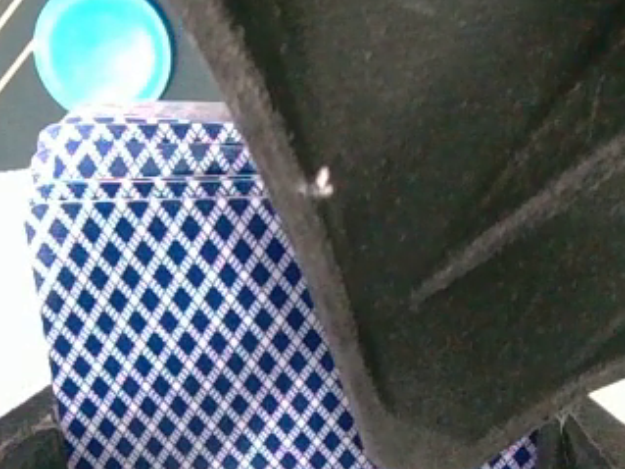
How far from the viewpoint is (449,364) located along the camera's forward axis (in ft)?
0.269

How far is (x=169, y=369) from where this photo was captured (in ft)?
0.354

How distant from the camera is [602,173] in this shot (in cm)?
6.6

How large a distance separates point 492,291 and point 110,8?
258 millimetres

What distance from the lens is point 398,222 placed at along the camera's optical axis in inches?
2.94

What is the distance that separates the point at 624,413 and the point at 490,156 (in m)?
0.298

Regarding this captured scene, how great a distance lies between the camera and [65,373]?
109 millimetres

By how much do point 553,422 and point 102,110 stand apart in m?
0.070

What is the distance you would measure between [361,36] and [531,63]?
0.014 m

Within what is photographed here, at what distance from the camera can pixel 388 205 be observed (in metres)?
0.074

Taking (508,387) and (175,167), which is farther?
(175,167)

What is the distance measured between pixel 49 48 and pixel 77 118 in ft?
0.728

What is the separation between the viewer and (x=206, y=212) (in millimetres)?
102

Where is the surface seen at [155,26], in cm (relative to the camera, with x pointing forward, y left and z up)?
(30.5, 5.5, 7.3)

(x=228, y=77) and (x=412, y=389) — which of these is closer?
(x=228, y=77)

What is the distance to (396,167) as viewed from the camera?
0.072 meters

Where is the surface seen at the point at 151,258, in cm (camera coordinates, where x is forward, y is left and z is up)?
(10.4, 1.9, -0.3)

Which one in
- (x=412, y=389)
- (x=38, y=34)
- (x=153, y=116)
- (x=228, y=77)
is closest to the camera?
(x=228, y=77)

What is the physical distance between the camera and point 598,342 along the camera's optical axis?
75 mm

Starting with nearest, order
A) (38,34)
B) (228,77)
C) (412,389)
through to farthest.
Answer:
(228,77) → (412,389) → (38,34)

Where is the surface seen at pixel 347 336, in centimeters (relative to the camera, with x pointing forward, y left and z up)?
(8.2, -0.4, -1.0)

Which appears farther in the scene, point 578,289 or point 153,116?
point 153,116

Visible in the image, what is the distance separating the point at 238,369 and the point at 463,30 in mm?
58
